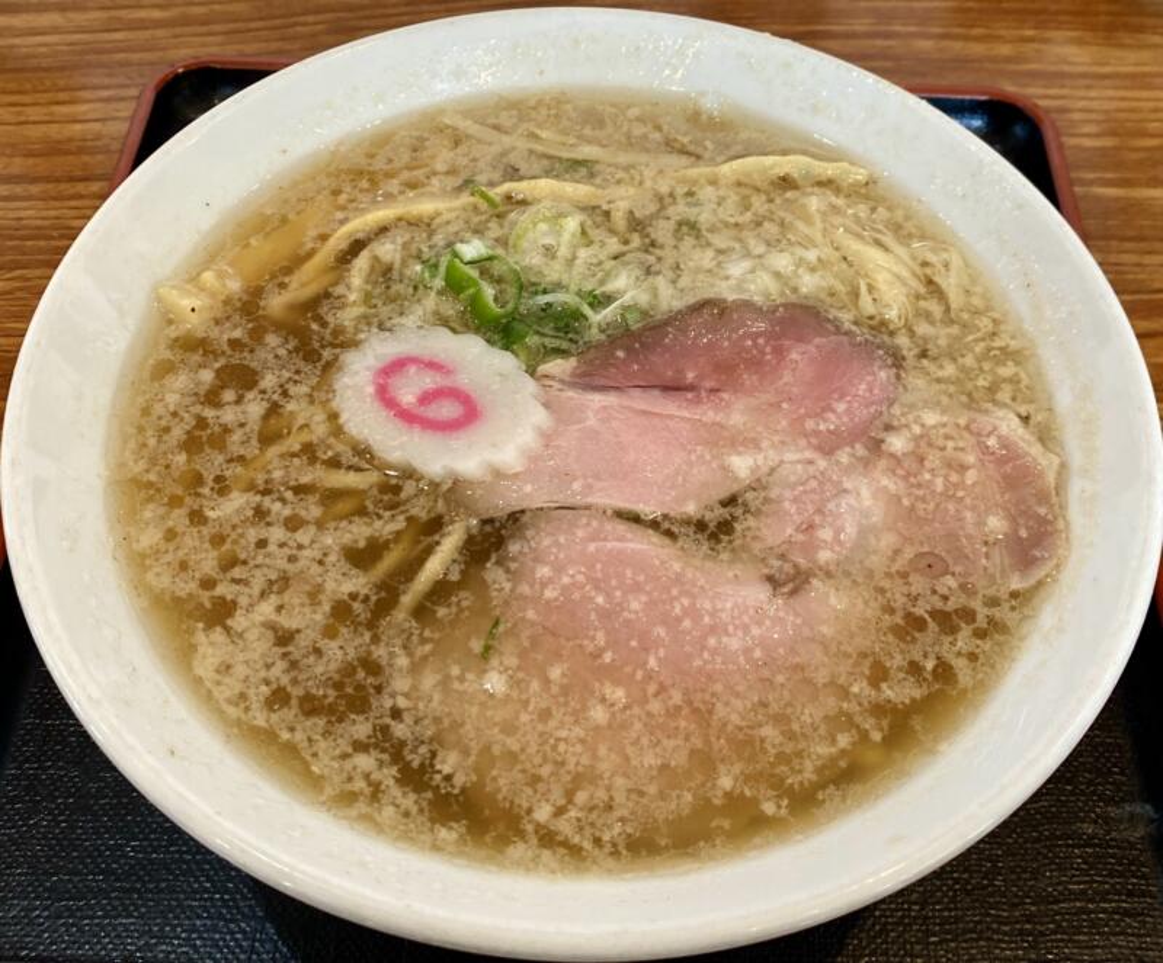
> What is the depth value of the pink pork slice at column 697, row 410? Measure in centimetres. Format: JSON
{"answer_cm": 25}
> Guess the length of the pink pork slice at column 697, row 410. Measure in centimetres. Format: JSON
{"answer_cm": 8}
> Do you know how wide the chopped green onion at column 480, row 285 is? Measure in centimetres. Format: JSON
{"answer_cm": 1}
> Work out how far the chopped green onion at column 480, row 285 is from the camera's viewpoint. Measure in centimetres. Format: JSON
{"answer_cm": 27}
